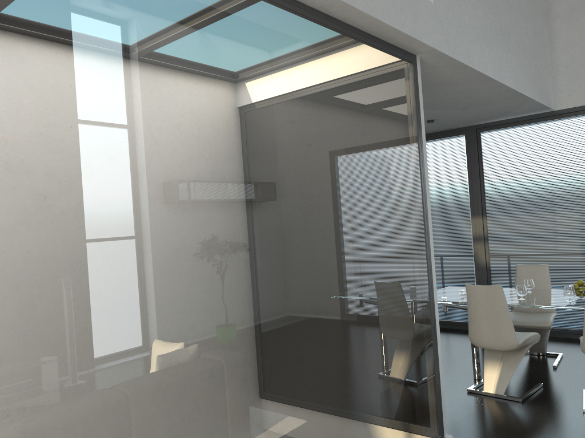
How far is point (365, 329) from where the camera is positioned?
2.84m

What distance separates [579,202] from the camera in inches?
231

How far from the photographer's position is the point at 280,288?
7.58ft

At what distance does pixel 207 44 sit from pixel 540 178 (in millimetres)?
5263

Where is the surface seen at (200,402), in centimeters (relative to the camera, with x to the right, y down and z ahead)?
(-35, 70, 193)

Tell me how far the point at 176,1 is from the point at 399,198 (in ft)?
6.05

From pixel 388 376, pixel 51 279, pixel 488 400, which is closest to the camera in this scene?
pixel 51 279

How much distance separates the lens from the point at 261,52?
2.31m

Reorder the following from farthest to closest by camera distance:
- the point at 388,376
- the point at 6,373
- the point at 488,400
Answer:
the point at 488,400, the point at 388,376, the point at 6,373

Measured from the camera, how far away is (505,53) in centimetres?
462

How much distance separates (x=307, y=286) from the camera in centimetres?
246

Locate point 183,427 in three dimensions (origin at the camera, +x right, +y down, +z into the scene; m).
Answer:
(-0.40, 0.77, 1.86)

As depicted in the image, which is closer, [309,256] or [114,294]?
[114,294]

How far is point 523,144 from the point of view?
6229 mm

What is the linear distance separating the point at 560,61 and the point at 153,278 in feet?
19.3

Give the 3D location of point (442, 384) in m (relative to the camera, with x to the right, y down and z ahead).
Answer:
(1.05, 1.16, 3.54)

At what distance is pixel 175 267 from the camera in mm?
1875

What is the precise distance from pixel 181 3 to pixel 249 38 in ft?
1.21

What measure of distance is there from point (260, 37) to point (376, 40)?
3.53 ft

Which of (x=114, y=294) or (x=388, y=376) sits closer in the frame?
(x=114, y=294)

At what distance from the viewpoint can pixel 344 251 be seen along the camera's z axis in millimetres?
2724

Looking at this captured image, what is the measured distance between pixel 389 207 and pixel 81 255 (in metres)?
1.99

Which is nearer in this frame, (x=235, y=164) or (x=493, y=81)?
(x=235, y=164)
